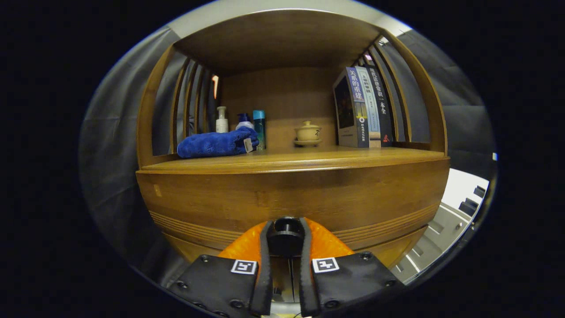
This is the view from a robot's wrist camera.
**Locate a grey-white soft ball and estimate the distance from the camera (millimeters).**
I can't see the grey-white soft ball here.

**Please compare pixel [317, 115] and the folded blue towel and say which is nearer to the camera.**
The folded blue towel is closer.

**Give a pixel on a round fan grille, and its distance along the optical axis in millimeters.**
I don't see the round fan grille anywhere in the frame.

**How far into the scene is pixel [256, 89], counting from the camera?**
About 516 millimetres.

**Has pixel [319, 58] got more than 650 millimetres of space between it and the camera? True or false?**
false

